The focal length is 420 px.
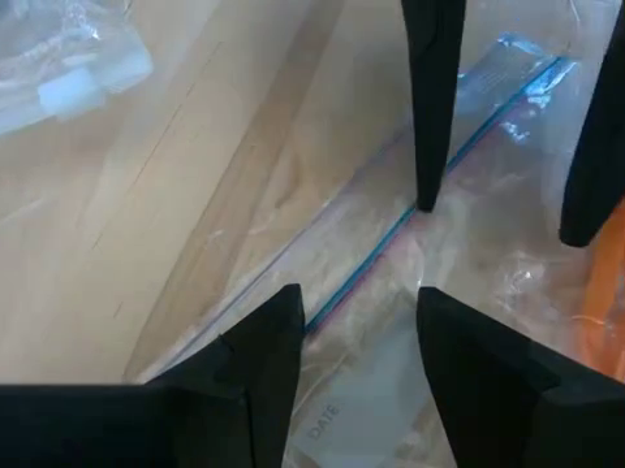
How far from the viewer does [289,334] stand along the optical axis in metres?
0.089

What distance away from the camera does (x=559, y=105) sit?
129 millimetres

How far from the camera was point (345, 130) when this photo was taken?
4.82 inches

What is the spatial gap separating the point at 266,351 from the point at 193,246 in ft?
0.152

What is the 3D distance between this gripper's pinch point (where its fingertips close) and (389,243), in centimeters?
2.0

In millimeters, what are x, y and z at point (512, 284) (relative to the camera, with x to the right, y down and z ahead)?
(52, 13, 108)

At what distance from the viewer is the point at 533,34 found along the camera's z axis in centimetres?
14.0

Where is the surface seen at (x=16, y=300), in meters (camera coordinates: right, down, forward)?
(-0.073, 0.017, 0.104)

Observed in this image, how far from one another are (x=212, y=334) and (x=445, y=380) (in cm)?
5.4

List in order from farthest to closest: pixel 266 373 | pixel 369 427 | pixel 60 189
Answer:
pixel 60 189, pixel 369 427, pixel 266 373

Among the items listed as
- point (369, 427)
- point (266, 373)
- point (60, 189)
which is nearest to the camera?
point (266, 373)

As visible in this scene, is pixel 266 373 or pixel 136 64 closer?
pixel 266 373

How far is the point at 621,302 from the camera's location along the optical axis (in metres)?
0.108

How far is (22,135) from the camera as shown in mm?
121

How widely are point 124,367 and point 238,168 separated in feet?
0.190

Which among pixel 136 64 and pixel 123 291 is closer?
pixel 123 291

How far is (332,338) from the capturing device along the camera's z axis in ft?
0.331

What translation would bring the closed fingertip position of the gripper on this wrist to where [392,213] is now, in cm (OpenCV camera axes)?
(1.1, -2.5, 0.3)

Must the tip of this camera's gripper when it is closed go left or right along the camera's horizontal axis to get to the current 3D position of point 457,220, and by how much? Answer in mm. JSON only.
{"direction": "right", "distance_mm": 28}

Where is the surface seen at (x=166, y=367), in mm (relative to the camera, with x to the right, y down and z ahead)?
(-35, 32, 99)

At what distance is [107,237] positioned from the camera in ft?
0.362

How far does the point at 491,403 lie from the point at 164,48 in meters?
0.132

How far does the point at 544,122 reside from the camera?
12.7 cm

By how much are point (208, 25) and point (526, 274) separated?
124mm

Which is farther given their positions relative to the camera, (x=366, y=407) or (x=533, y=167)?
(x=533, y=167)

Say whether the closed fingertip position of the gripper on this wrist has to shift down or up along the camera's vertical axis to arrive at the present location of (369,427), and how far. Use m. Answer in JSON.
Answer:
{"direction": "down", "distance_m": 0.024}

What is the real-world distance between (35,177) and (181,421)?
106mm
